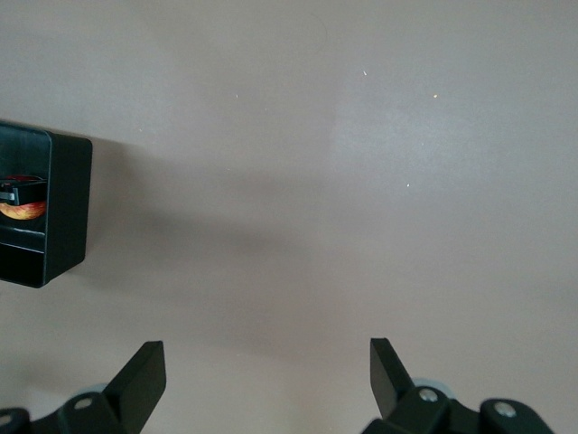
[INFO] the surface at (243,178) camera depth: 57 centimeters
[INFO] the apple @ (23,211) distance from the tray @ (68,207): 8 centimeters
[INFO] distance from camera to the tray @ (68,207): 55 centimeters
[INFO] the apple @ (23,211) distance to camera: 55 centimeters
